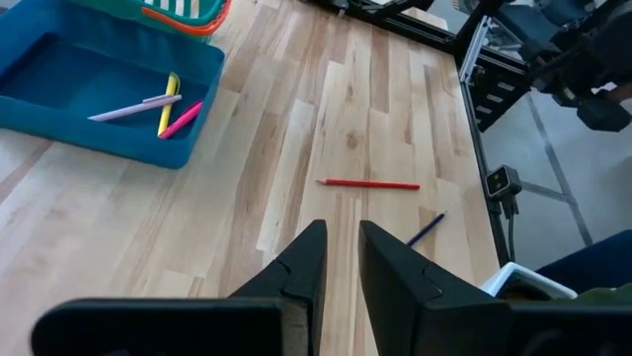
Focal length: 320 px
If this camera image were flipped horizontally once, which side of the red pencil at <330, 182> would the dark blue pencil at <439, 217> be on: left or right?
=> left
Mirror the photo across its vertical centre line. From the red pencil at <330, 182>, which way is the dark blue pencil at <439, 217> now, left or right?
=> left
